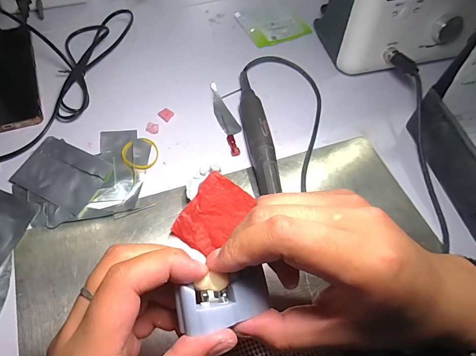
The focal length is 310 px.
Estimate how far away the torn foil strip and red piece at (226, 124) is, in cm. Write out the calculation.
Opposite edges: (211, 84), (240, 152)
Real span ~ 9.0 cm
Span in pixels = sqrt((240 - 211)**2 + (152 - 84)**2) = 74 px
Depth = focal length * real span / span in pixels = 310 * 9.0 / 74 = 37.7 cm
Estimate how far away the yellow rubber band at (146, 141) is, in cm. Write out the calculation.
Opposite edges: (121, 154), (158, 154)
Real span ~ 4.2 cm
Span in pixels = 158 - 121 = 37 px
Depth = focal length * real span / span in pixels = 310 * 4.2 / 37 = 35.2 cm
